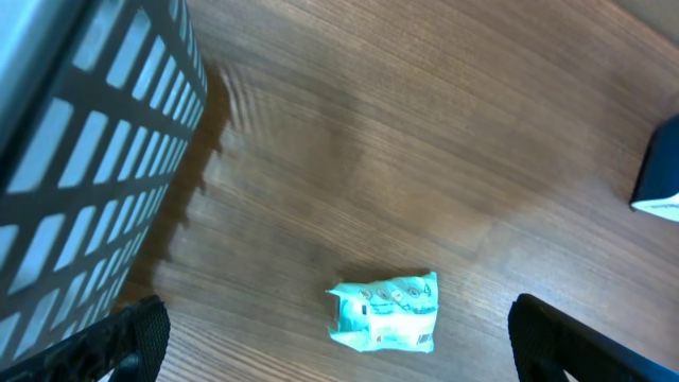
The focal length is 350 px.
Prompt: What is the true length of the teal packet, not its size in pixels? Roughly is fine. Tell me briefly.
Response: 0.10 metres end to end.

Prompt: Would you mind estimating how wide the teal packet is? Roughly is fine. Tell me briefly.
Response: Just about 0.06 metres.

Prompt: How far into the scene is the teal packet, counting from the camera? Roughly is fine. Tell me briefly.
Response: I'd say 0.32 metres.

